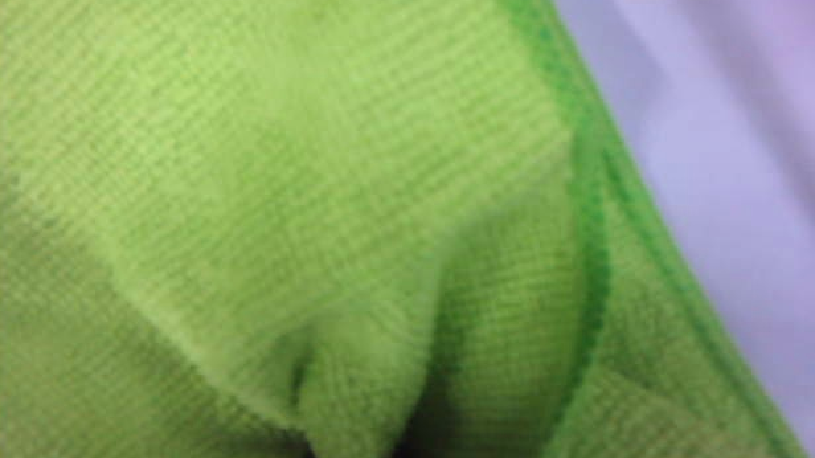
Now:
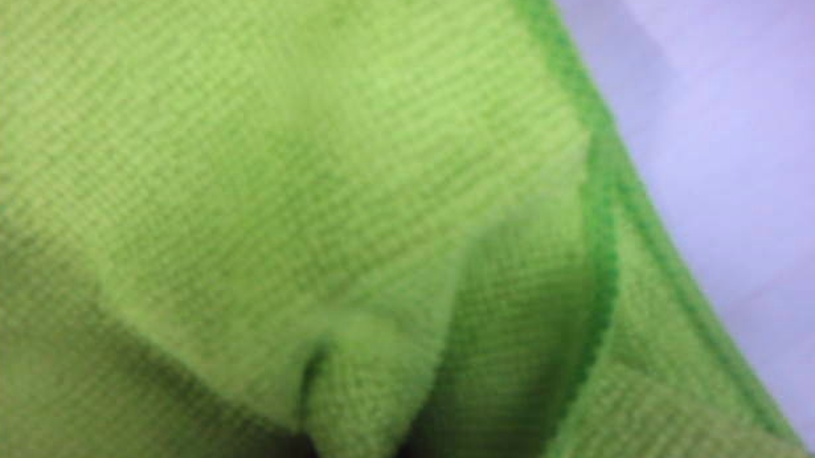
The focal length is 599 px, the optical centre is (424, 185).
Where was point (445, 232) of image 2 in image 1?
moved
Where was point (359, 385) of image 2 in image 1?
moved
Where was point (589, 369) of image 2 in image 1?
moved
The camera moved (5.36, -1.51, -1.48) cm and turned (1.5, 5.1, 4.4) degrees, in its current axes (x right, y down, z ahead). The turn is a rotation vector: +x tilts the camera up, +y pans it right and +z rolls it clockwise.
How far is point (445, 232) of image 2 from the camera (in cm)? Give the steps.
Same point in image 1: it moved, so can't triangulate
Depth by eye ≈ 8.2 cm
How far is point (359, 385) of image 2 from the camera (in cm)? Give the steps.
Same point in image 1: it moved, so can't triangulate
Depth by eye ≈ 8.3 cm
